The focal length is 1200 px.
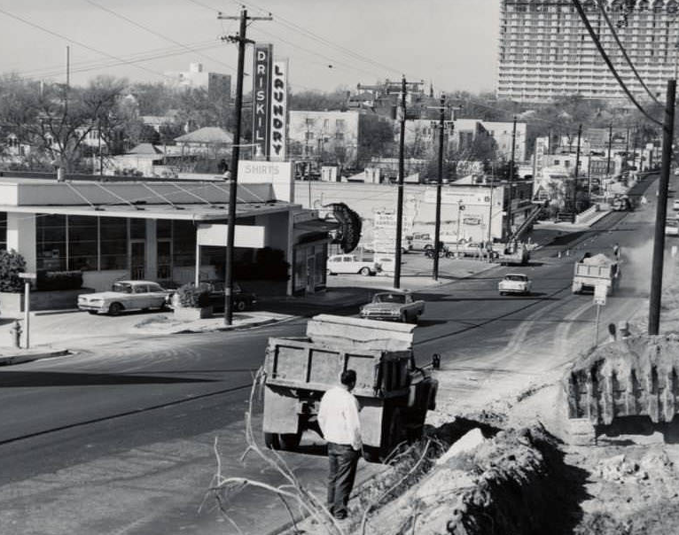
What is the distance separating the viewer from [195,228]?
2147 inches

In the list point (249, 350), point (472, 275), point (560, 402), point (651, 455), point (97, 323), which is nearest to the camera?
point (651, 455)

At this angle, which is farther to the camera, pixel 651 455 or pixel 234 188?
pixel 234 188

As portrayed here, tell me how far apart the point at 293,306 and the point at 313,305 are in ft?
3.63

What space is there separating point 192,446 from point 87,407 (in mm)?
4174

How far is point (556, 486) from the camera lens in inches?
545

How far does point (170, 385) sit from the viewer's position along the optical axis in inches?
1029

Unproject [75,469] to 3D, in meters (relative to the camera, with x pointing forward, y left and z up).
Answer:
(16.13, 3.56, -2.73)

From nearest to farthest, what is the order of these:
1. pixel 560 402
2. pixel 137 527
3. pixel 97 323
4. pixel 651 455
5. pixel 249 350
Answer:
pixel 137 527 → pixel 651 455 → pixel 560 402 → pixel 249 350 → pixel 97 323

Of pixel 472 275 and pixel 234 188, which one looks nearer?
pixel 234 188

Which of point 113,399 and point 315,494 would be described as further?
point 113,399

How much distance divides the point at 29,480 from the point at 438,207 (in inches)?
2228

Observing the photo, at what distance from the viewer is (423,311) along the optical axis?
45903mm

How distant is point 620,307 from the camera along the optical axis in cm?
5202

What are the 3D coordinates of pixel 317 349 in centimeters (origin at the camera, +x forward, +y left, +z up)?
(1648, 30, -113)

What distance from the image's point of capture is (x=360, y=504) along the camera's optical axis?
14.6 m

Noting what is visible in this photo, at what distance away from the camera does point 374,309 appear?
127 ft

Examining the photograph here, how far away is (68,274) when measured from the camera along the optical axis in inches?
1877

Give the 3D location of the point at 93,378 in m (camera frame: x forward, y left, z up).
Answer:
(27.75, 5.70, -2.58)

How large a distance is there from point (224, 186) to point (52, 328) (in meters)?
19.4

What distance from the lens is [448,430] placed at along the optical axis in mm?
18611

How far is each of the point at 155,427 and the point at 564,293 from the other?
4367 centimetres

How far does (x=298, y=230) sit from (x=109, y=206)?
1136 cm
